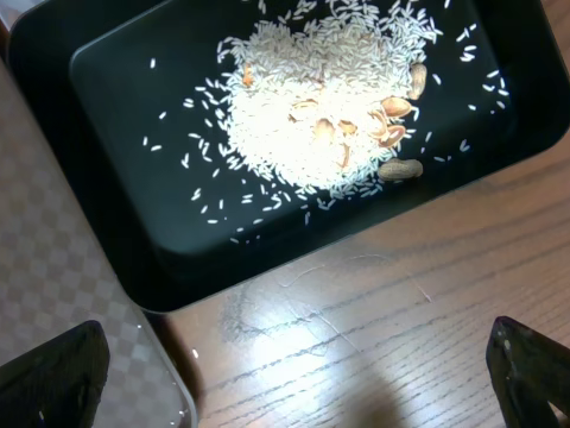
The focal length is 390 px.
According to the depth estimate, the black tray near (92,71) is 25.2 cm from the camera.
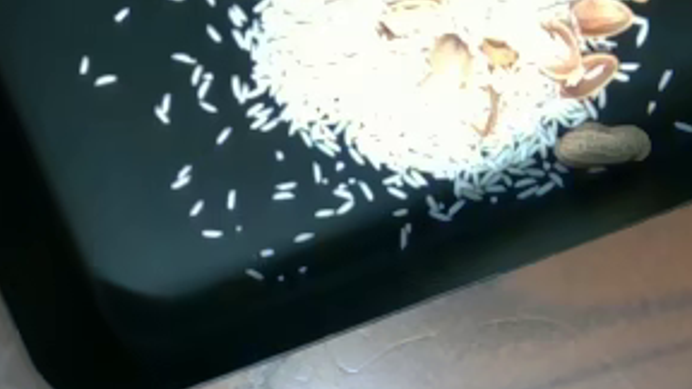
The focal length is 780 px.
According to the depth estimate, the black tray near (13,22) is 25.6 cm from the camera.
